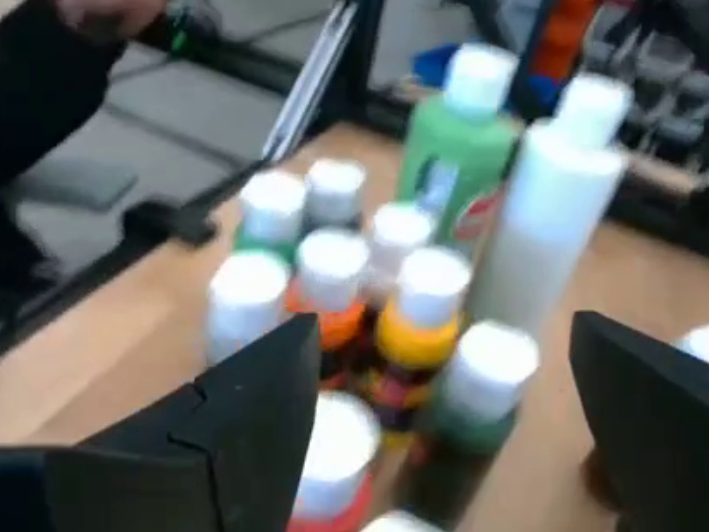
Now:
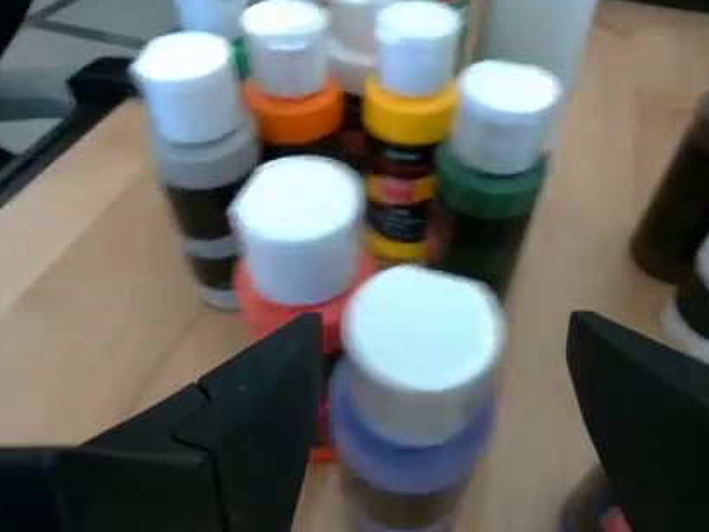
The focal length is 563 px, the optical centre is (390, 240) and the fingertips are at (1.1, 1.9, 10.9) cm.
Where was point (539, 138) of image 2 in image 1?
[513, 399]
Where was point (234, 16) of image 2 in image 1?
[291, 233]
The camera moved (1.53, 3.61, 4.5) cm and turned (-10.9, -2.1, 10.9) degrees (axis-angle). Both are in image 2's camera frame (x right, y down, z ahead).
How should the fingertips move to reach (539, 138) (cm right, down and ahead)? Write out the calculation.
Same point in image 1: (513, 399)
Lens distortion: small
With the camera's turn undone = (513, 399) rotated by (10.9, 2.1, -10.9) degrees = (548, 262)
Shift in y = 262 − 138 = 124 px
Pixels from centre = 262 − 240 = 22 px
Depth = (focal length × move down − pixels from centre × move ahead) / shift = (563 × 3.61 − 22 × 4.5) / 124 = (2032.43 − 99) / 124 = 1933.43 / 124 = 15.6 cm
Right of the camera = (x − centre x) × depth / focal length = (539 − 390) × 15.6 / 563 = 4.1 cm
Down from the camera = (y − centre y) × depth / focal length = (138 − 240) × 15.6 / 563 = -2.8 cm
From the fingertips = (right, down, depth) − fingertips = (4.1, -2.8, 15.6) − (1.1, 1.9, 10.9) = (3.0, -4.7, 4.7) cm
Would closing now pinch that exact spot? no
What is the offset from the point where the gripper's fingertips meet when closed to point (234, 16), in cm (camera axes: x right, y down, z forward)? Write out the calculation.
Same point in image 1: (291, 233)
Lens distortion: small
With the camera's turn undone = (291, 233) rotated by (10.9, 2.1, -10.9) degrees = (301, 143)
Shift in y = 143 − 16 = 127 px
Pixels from centre = 143 − 240 = -97 px
Depth = (focal length × move down − pixels from centre × move ahead) / shift = (563 × 3.61 − (-97) × 4.5) / 127 = (2032.43 − (-436.5)) / 127 = 2468.93 / 127 = 19.4 cm
Right of the camera = (x − centre x) × depth / focal length = (234 − 390) × 19.4 / 563 = -5.4 cm
Down from the camera = (y − centre y) × depth / focal length = (16 − 240) × 19.4 / 563 = -7.7 cm
From the fingertips = (right, down, depth) − fingertips = (-5.4, -7.7, 19.4) − (1.1, 1.9, 10.9) = (-6.5, -9.6, 8.5) cm
Would closing now pinch that exact spot? no
